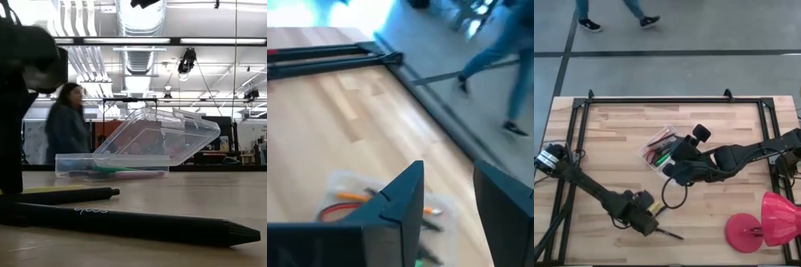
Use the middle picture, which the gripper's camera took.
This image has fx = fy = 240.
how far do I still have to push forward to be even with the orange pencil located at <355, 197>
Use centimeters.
The orange pencil located at <355, 197>: 23.2 centimeters.
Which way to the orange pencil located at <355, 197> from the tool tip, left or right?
Left for the orange pencil located at <355, 197>.
